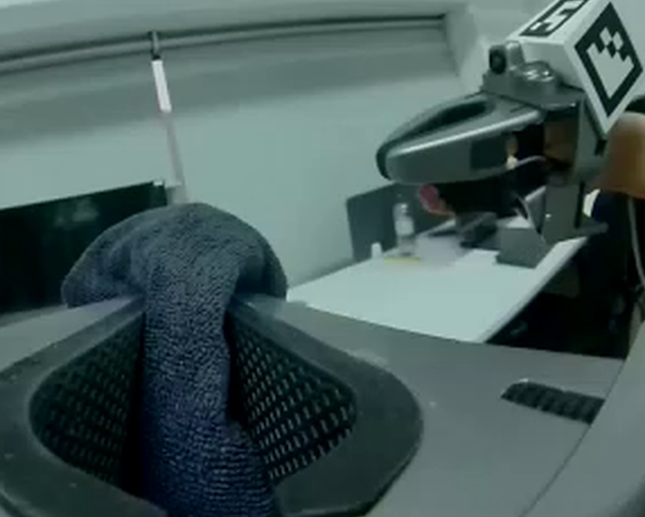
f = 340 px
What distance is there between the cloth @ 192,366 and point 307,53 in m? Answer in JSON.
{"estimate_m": 1.63}
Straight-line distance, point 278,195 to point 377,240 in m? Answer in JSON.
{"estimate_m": 0.43}
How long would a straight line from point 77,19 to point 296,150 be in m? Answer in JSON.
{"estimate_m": 1.04}
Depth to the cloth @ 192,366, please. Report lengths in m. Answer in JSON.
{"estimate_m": 0.10}
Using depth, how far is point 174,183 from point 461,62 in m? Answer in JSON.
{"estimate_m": 1.84}
